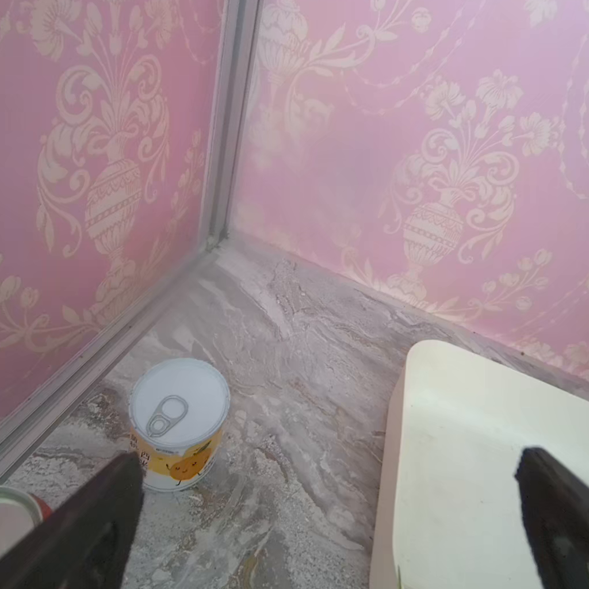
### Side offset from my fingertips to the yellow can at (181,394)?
Left 12.1 cm.

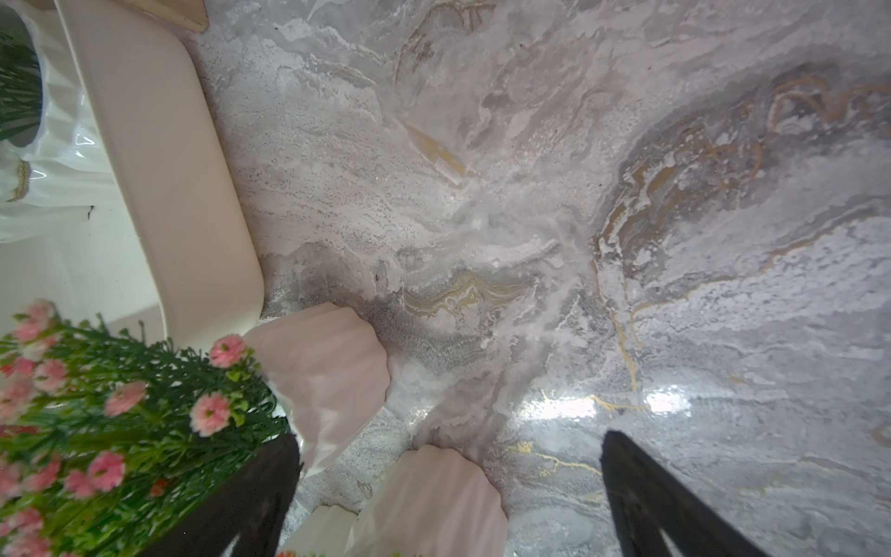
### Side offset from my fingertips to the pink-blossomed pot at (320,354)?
Left 7.3 cm.

